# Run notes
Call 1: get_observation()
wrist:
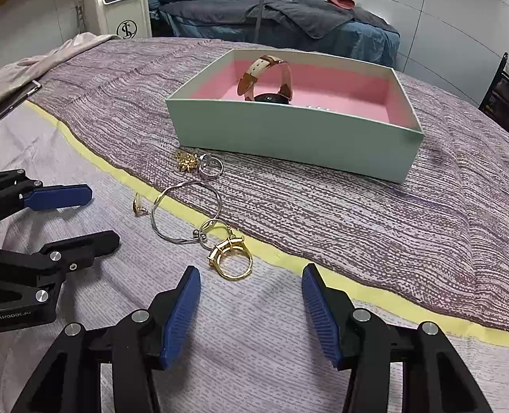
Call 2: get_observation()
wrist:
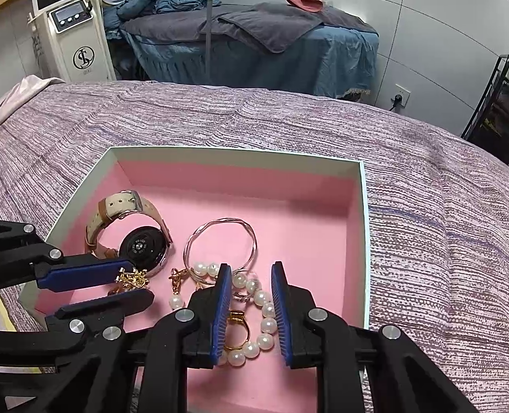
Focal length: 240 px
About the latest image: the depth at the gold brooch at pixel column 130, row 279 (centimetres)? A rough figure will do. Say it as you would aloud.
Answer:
Twelve centimetres.
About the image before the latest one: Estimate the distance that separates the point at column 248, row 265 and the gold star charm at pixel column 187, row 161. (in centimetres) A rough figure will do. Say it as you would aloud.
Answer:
Ten centimetres.
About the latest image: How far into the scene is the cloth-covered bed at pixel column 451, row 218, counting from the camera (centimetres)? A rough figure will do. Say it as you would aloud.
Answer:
Sixteen centimetres.
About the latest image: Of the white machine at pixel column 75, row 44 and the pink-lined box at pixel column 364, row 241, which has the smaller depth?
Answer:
The pink-lined box.
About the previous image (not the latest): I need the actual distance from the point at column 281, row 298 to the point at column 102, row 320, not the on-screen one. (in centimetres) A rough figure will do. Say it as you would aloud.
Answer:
Ten centimetres.
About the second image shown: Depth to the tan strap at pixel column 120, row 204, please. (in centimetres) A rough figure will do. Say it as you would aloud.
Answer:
Twelve centimetres.
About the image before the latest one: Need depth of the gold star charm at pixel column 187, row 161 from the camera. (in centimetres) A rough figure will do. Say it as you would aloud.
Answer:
Nineteen centimetres.
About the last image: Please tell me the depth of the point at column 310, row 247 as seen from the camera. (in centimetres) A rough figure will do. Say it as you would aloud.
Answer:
Sixteen centimetres.
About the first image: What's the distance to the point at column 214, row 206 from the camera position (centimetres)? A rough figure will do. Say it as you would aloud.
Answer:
Sixteen centimetres.
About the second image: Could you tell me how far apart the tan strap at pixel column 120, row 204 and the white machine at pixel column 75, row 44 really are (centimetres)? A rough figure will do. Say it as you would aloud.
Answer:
One hundred forty-one centimetres.
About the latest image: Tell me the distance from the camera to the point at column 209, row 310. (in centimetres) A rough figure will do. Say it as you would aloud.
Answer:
Eight centimetres.
